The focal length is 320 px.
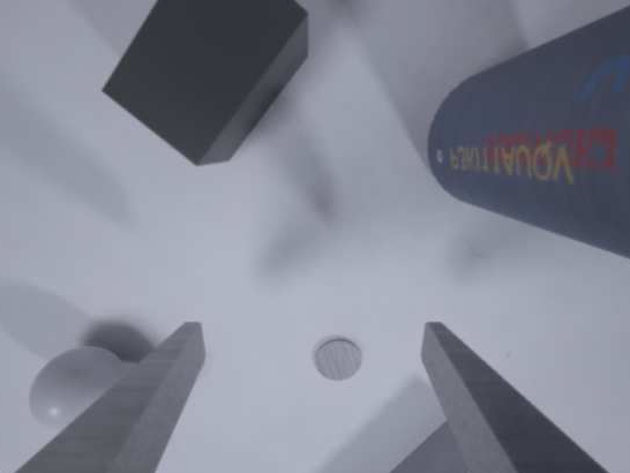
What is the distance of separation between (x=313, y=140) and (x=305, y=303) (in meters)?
0.075

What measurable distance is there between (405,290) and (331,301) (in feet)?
0.117

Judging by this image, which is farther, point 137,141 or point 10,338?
point 10,338

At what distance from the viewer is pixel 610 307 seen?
0.509 ft

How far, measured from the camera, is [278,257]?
0.474 ft

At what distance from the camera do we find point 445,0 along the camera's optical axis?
119mm

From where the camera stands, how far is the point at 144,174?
13.3 centimetres

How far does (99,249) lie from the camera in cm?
14.2

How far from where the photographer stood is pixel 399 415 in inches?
6.69

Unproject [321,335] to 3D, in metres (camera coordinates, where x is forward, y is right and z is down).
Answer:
(0.156, 0.003, 0.049)

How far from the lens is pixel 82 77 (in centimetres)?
12.3

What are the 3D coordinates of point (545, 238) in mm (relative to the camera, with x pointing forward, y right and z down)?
(145, 105, 1)

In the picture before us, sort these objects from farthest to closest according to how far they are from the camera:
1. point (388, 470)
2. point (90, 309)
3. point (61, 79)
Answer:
point (388, 470) → point (90, 309) → point (61, 79)

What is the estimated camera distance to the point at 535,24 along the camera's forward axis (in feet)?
0.400

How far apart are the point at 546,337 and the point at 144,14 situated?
0.227 m

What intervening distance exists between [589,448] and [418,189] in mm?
185

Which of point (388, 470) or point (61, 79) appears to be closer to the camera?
point (61, 79)
